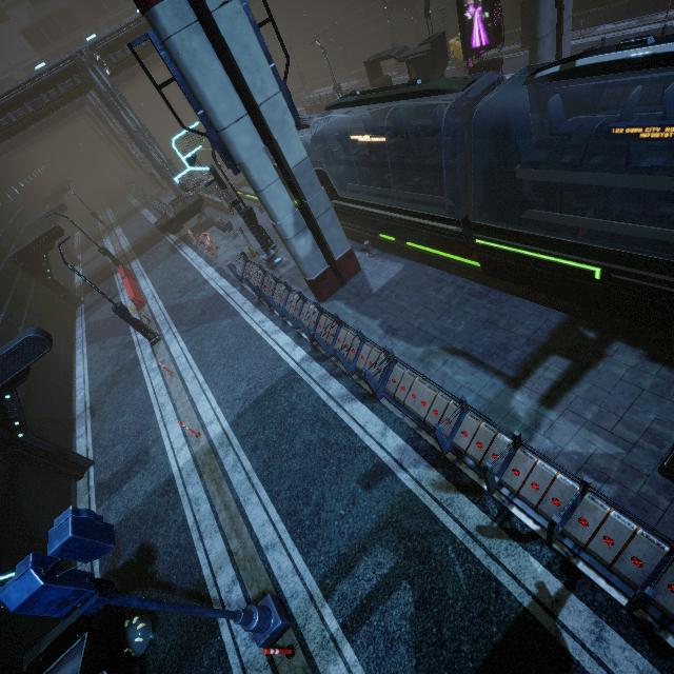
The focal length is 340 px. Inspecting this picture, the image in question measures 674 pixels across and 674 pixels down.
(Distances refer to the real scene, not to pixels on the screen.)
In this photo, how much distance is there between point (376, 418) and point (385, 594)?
3801 millimetres

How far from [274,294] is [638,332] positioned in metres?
12.1

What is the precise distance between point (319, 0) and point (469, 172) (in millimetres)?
46091

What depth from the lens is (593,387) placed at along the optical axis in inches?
294

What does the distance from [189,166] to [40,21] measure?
210 feet

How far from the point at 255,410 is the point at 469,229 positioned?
28.8 feet

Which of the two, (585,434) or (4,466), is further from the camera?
(4,466)

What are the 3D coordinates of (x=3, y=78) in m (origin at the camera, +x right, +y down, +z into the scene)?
(-48.19, -37.38, 48.72)

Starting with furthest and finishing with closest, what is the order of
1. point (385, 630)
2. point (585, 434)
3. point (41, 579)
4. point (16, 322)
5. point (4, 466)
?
point (16, 322) → point (4, 466) → point (585, 434) → point (385, 630) → point (41, 579)

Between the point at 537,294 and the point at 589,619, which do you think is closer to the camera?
the point at 589,619

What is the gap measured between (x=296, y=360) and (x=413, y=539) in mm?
6681

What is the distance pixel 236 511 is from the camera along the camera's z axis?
29.5 ft

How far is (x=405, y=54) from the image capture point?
20.1 meters

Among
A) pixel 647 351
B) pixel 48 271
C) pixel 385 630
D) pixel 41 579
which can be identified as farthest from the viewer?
pixel 48 271

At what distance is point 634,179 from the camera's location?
6047 mm

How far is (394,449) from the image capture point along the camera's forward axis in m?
8.38

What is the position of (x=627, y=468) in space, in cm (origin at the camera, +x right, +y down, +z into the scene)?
(544, 246, 632)

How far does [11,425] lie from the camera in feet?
35.0

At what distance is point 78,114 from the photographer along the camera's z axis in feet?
156

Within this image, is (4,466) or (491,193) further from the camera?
(4,466)

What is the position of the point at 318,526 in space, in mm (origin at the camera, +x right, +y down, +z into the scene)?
(-433, 4437, 7910)

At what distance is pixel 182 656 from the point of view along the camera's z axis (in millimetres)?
7285

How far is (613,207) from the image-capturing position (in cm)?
862
